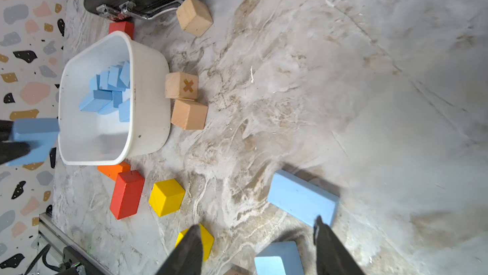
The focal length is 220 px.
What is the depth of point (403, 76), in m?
0.175
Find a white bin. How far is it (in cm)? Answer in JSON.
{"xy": [96, 141], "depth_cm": 43.2}
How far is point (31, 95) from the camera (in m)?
0.607
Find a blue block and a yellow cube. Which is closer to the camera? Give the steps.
Blue block: pixel (302, 199), depth ≈ 19.7 cm
Yellow cube: pixel (167, 194), depth ≈ 28.3 cm
Comparison: 19.7 < 28.3
Closer to the camera: blue block
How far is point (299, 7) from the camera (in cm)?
22.6
